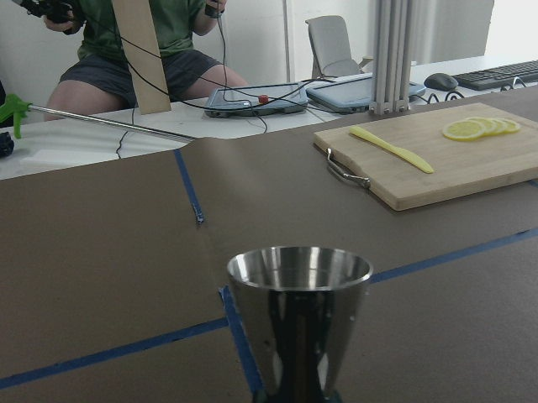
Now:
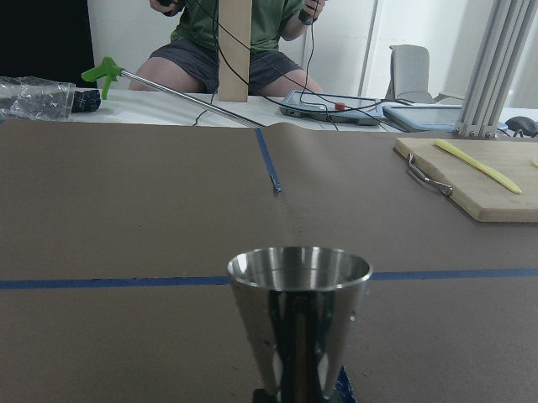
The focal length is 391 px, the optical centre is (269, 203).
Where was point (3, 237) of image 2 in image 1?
out of view
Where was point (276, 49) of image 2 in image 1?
[190, 48]
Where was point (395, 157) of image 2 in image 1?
[316, 153]
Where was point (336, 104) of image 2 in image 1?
[259, 97]
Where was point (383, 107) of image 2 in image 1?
[307, 90]
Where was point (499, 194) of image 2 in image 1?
[413, 177]
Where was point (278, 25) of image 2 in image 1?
[187, 22]
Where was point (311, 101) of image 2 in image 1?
[234, 98]
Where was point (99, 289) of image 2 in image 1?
[19, 389]
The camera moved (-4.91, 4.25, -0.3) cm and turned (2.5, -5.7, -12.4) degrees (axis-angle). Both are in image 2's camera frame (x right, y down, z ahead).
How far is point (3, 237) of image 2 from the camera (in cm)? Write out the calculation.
Match in image 1: out of view, so can't triangulate
Estimated depth ≈ 34.2 cm
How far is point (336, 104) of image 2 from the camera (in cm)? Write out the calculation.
Match in image 1: (259, 97)
Lens distortion: small
Without the rotation = (259, 97) rotated by (-2.5, 5.7, 12.4) degrees = (319, 119)
Disparity in x = 319 - 336 = -17 px
Pixels from centre = 319 - 269 = 50 px
Depth = (focal length · move right - pixels from centre · move ahead) / disparity = (391 · (-4.91) - 50 · (-0.3)) / (-17) = (-1919.81 - (-15)) / (-17) = -1904.81 / (-17) = 112.0 cm
